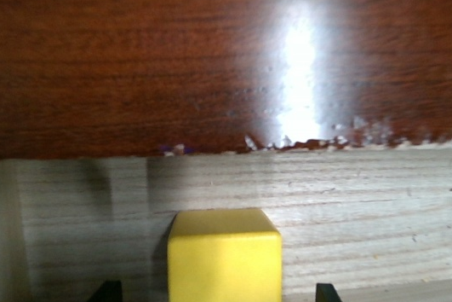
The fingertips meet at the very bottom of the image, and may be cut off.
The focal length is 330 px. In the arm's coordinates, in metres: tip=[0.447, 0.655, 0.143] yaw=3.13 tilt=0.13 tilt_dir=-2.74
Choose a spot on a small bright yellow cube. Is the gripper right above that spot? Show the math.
Small bright yellow cube: at (224, 274)
Going straight down, the gripper lands at: (222, 291)
Offset right in the image ≈ 0.001 m
Offset up in the image ≈ 0.014 m
Image right, in the arm's axes = (cos(yaw), sin(yaw)) = (cos(3.13), sin(3.13)) = (-1.000, 0.012)
Image up, in the arm's axes = (-sin(yaw), cos(yaw)) = (-0.012, -1.000)
Move = offset right × image right + offset up × image up = 0.001 × (-1.000, 0.012) + 0.014 × (-0.012, -1.000) = (-0.001, -0.014) m
Target = tip + move = (0.447, 0.655) + (-0.001, -0.014) = (0.446, 0.641) m
Distance to move = √((-0.001)² + (-0.014)²) = 0.014 m
Lined up (within 0.02 m)? 0.014 < 0.02, so yes
